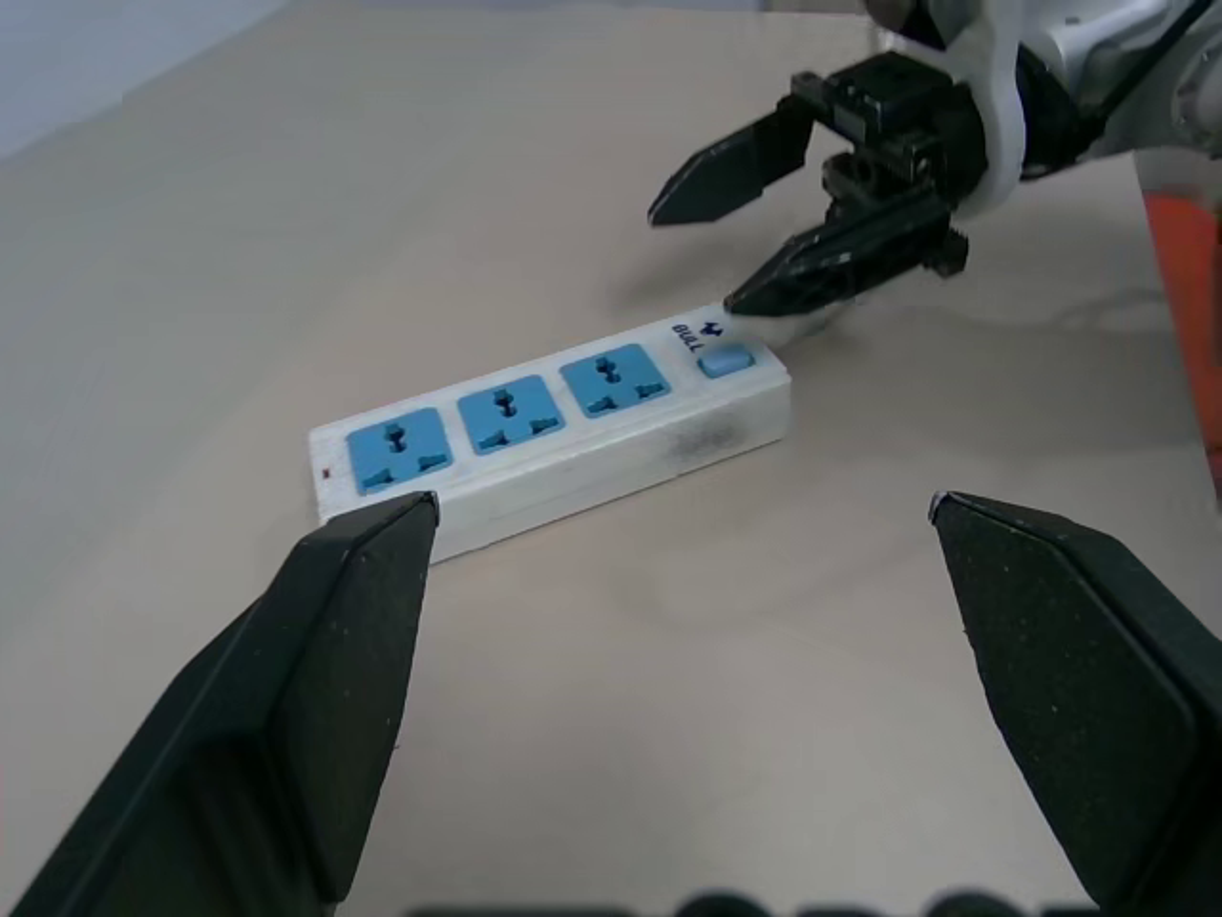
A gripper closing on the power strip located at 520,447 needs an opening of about 6.2 cm.
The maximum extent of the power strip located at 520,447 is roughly 17.2 cm.
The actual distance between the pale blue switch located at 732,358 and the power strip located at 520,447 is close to 8.5 cm.
